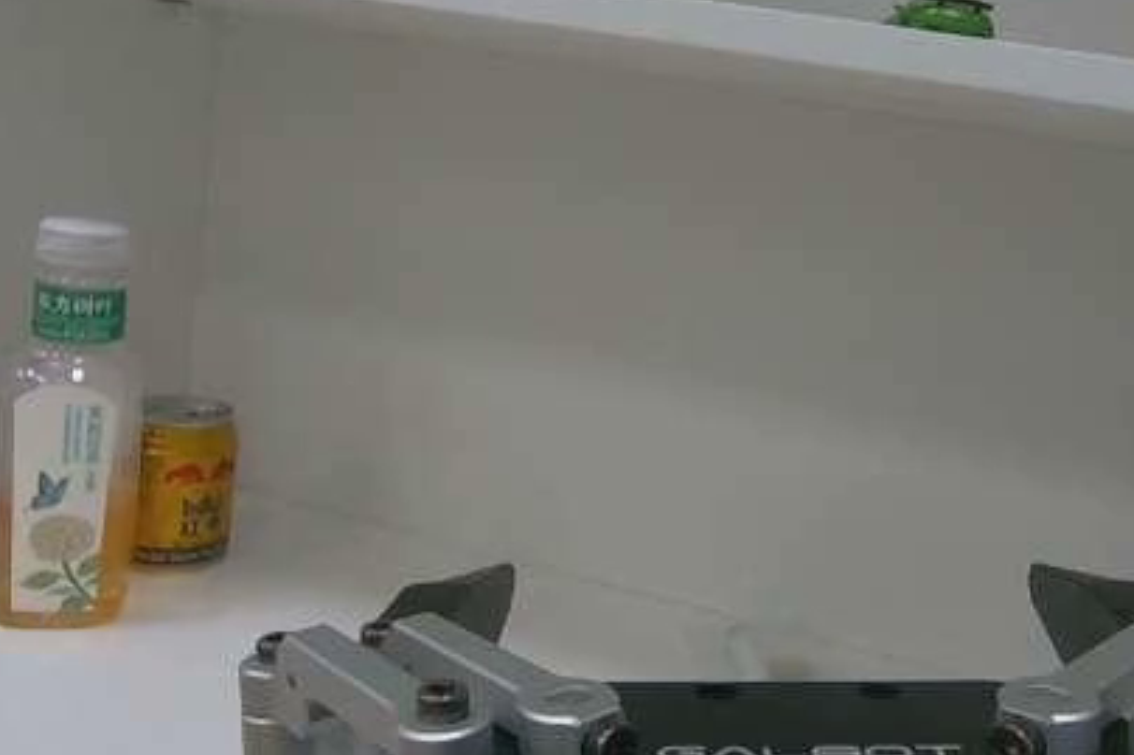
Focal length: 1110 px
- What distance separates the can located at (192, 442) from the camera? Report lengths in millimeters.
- The depth is 623 mm.
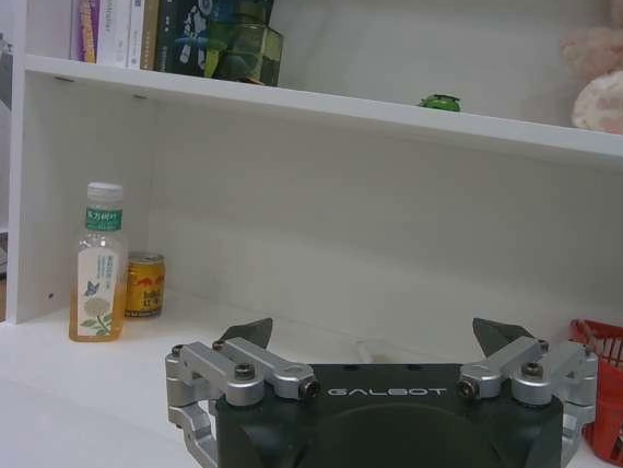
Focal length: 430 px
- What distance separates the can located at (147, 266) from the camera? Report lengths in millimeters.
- The depth is 623 mm.
